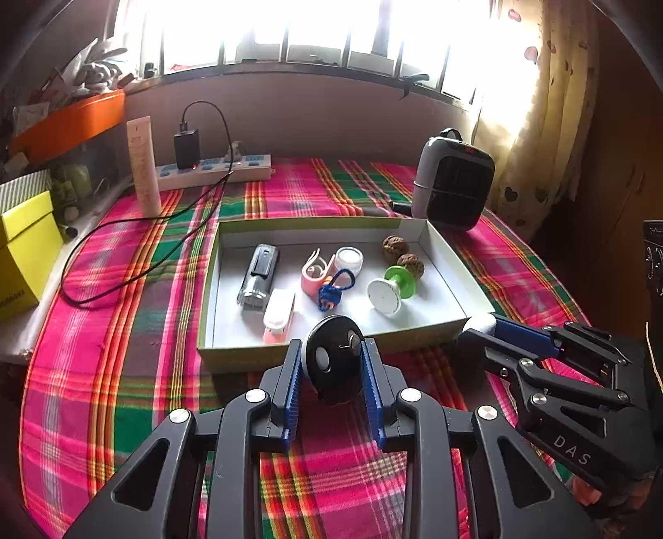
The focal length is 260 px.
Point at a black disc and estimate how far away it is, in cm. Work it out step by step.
Pixel: (332, 347)
Endpoints: (330, 404), (334, 315)
Apparent span = √((334 - 330)² + (404 - 315)²) = 89 px
Real span ≈ 4.0 cm
Distance = focal length × real span / apparent span = 260 × 4.0 / 89 = 11.7 cm
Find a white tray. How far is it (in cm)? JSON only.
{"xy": [447, 296], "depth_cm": 25.0}
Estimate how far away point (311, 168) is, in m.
0.465
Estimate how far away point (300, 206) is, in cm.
33.6
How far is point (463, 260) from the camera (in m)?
0.305
